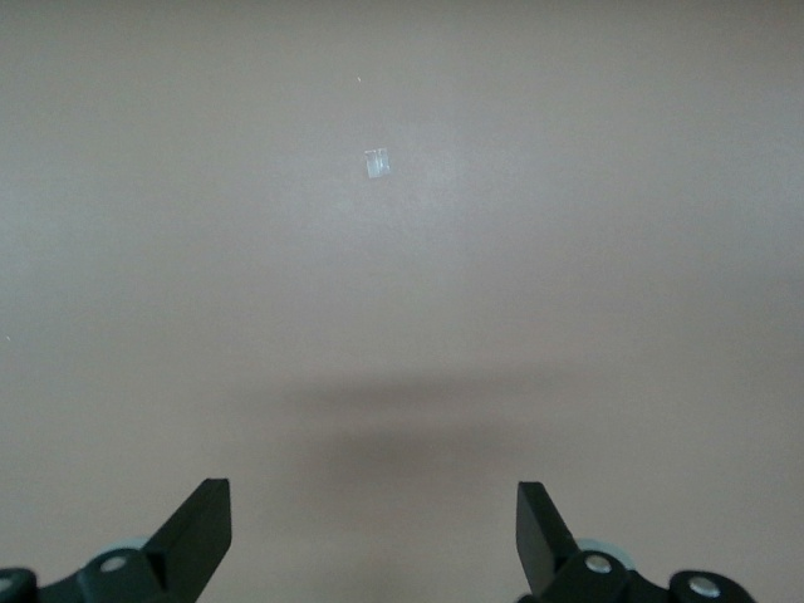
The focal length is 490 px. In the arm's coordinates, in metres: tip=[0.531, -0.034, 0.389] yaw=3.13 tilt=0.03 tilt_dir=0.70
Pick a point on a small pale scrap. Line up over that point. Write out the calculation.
Small pale scrap: at (378, 166)
Spot straight below the gripper: (404, 325)
Gap right in the picture: about -0.025 m
Gap up in the picture: about 0.177 m
Picture right, in the arm's axes = (cos(yaw), sin(yaw)) = (cos(3.13), sin(3.13)) = (-1.000, 0.012)
Picture up, in the arm's axes = (-sin(yaw), cos(yaw)) = (-0.012, -1.000)
Move = gap right * picture right + gap up * picture up = -0.025 * (-1.000, 0.012) + 0.177 * (-0.012, -1.000) = (0.023, -0.177) m
New position = tip + move = (0.531, -0.034) + (0.023, -0.177) = (0.554, -0.211) m
Length of the move = sqrt(0.023^2 + (-0.177)^2) = 0.178 m
Lined up before moving (within 0.02 m)? 0.178 >= 0.02, so no
